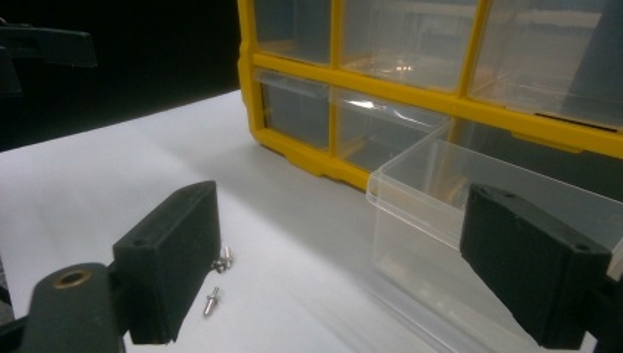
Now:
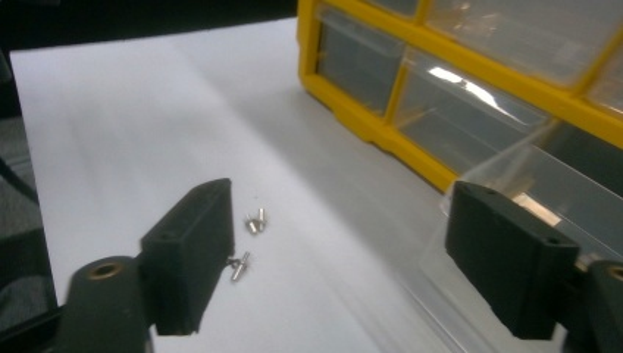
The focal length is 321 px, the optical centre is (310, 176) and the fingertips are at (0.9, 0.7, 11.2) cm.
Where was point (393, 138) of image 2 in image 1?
[340, 167]
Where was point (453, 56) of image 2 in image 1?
[368, 87]
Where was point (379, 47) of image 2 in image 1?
[309, 92]
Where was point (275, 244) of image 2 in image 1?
[243, 276]
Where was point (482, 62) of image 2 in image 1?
[390, 86]
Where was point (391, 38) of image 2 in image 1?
[317, 83]
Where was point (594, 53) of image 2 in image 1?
[461, 65]
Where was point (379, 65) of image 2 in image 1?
[318, 110]
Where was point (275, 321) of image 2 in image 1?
[249, 343]
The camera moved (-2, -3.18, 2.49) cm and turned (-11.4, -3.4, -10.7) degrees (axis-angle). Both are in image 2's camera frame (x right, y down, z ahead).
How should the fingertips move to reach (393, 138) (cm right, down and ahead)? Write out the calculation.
In image 1: (340, 167)
Lens distortion: small
Without the rotation = (340, 167) rotated by (11.4, 3.4, 10.7) degrees = (368, 110)
Disparity in y = 110 - 138 = -28 px
Pixels from centre = 110 - 176 = -66 px
Depth = (focal length × move down - pixels from centre × move ahead) / disparity = (321 × (-3.18) - (-66) × 2.49) / (-28) = (-1020.78 - (-164.34)) / (-28) = -856.44 / (-28) = 30.6 cm
Right of the camera = (x - centre x) × depth / focal length = (393 - 310) × 30.6 / 321 = 7.9 cm
Down from the camera = (y - centre y) × depth / focal length = (138 - 176) × 30.6 / 321 = -3.6 cm
Offset = (right, down, depth) - fingertips = (7.9, -3.6, 30.6) - (0.9, 0.7, 11.2) = (7.0, -4.3, 19.4) cm
Between the fingers? no
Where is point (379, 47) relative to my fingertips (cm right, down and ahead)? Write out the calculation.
In image 1: (309, 92)
Lens distortion: small
Without the rotation = (309, 92) rotated by (11.4, 3.4, 10.7) degrees = (352, 22)
Disparity in x = 352 - 379 = -27 px
Pixels from centre = 352 - 310 = 42 px
Depth = (focal length × move right - pixels from centre × move ahead) / disparity = (321 × (-2) - 42 × 2.49) / (-27) = (-642 - 104.58) / (-27) = -746.58 / (-27) = 27.7 cm
Right of the camera = (x - centre x) × depth / focal length = (379 - 310) × 27.7 / 321 = 6.0 cm
Down from the camera = (y - centre y) × depth / focal length = (47 - 176) × 27.7 / 321 = -11.1 cm
Offset = (right, down, depth) - fingertips = (6.0, -11.1, 27.7) - (0.9, 0.7, 11.2) = (5.1, -11.8, 16.5) cm
Between the fingers? no
